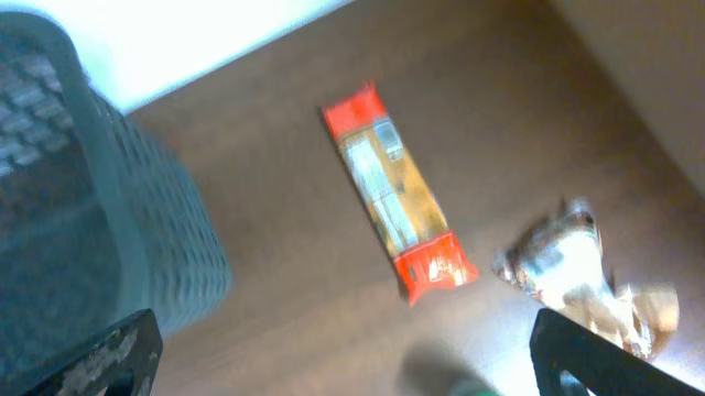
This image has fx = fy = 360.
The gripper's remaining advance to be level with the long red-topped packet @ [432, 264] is 12.0in.
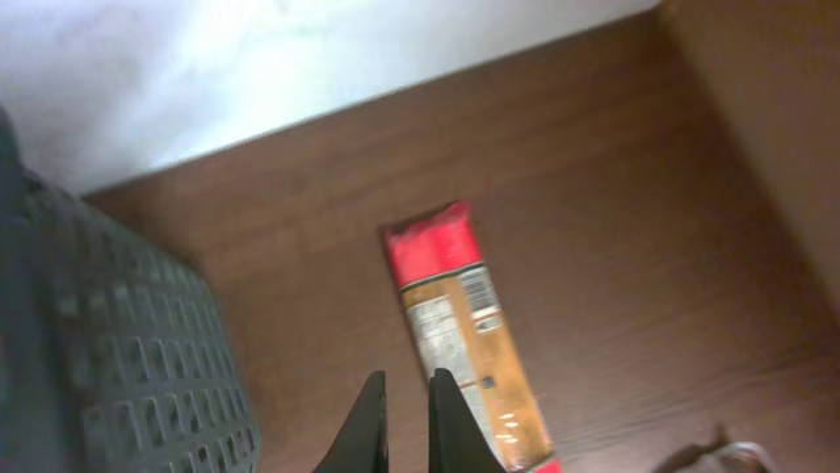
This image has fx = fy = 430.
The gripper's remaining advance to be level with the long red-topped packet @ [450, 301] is 10.4in.
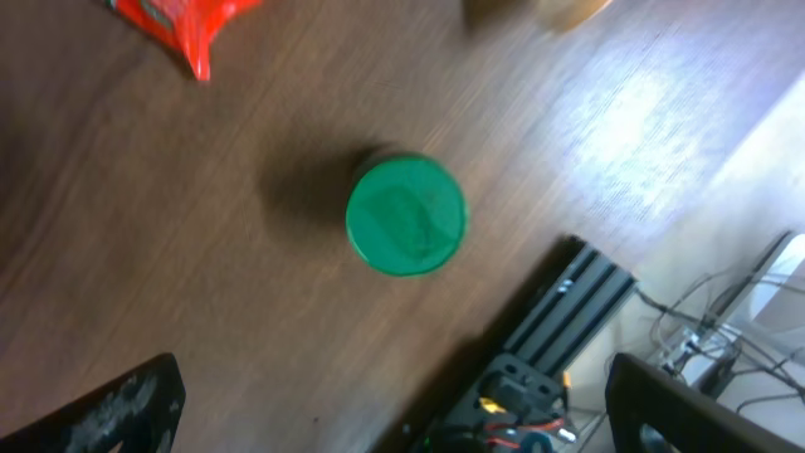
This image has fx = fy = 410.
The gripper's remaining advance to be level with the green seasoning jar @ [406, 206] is 5.1in.
